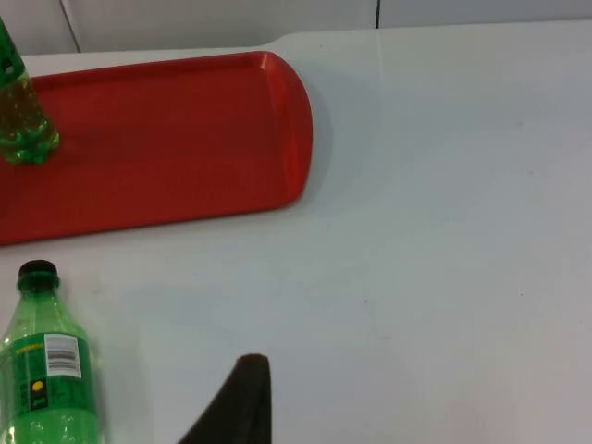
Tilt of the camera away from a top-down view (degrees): 42°
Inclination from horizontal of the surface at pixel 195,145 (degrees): 1°
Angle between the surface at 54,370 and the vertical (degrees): 62°
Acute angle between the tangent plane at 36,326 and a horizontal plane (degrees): 23°
